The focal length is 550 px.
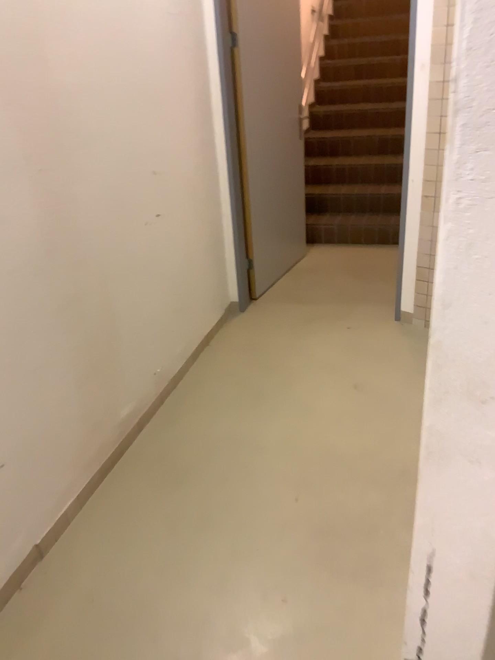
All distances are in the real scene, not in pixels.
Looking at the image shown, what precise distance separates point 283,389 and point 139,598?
1.19 meters

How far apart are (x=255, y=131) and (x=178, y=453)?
2046mm

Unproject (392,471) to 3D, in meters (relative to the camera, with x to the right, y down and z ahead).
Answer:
(0.53, 0.54, 2.01)

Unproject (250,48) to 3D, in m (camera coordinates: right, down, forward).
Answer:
(0.02, -1.54, 3.10)

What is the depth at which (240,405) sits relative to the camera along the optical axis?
8.18 ft

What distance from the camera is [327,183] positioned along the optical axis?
4727 millimetres

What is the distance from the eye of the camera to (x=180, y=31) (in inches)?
99.8

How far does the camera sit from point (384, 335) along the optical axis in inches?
118

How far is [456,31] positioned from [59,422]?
1.66 m

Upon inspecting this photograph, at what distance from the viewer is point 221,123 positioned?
119 inches

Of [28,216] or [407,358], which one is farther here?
[407,358]

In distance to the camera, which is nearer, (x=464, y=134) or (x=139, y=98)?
(x=464, y=134)

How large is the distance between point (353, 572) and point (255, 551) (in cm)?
31

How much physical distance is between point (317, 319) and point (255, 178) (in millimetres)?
969

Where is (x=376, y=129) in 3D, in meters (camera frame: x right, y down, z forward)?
(1.08, -1.61, 4.60)

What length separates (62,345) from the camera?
183 cm

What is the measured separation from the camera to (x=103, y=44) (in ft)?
6.35

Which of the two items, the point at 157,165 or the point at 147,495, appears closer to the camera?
the point at 147,495

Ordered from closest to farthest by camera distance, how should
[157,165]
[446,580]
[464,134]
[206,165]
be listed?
[464,134], [446,580], [157,165], [206,165]

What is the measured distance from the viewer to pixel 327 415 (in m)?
2.37

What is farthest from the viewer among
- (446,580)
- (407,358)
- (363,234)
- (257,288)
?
(363,234)

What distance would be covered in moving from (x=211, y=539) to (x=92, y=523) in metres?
0.43

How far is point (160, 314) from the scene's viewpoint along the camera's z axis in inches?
99.9
